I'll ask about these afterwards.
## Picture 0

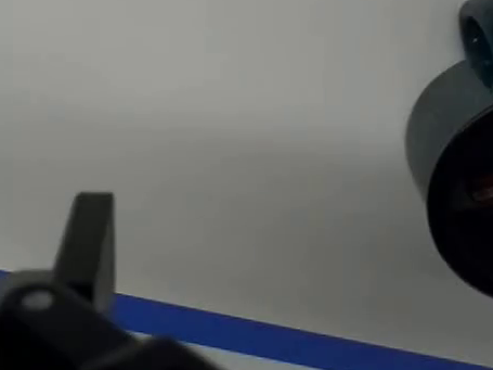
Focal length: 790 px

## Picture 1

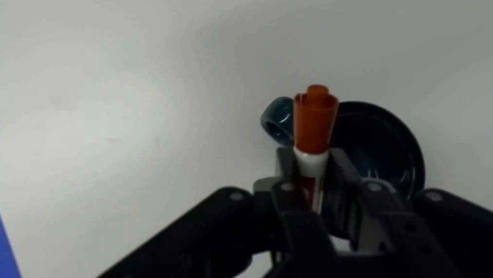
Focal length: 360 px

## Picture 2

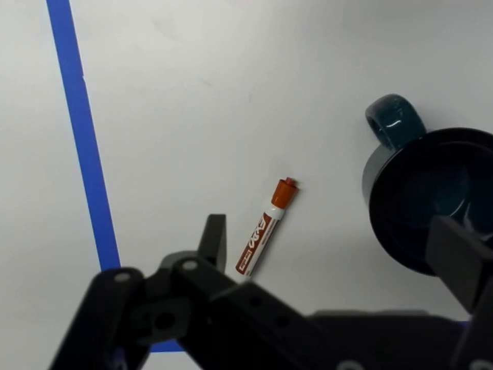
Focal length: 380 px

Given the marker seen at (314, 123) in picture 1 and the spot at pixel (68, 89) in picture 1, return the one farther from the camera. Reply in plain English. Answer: Checking the marker seen at (314, 123) in picture 1 against the spot at pixel (68, 89) in picture 1, the farther from the camera turns out to be the spot at pixel (68, 89) in picture 1.
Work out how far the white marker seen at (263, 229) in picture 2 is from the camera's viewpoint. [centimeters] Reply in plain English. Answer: The photo places the white marker seen at (263, 229) in picture 2 at a depth of 35.6 cm.
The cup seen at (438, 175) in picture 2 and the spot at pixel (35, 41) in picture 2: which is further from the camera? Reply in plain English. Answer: Measured from the camera, the farther of the cup seen at (438, 175) in picture 2 and the spot at pixel (35, 41) in picture 2 is the spot at pixel (35, 41) in picture 2.
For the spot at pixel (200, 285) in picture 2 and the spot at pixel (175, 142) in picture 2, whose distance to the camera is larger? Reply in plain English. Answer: Seen from the camera, of the spot at pixel (200, 285) in picture 2 and the spot at pixel (175, 142) in picture 2 the further one is the spot at pixel (175, 142) in picture 2.
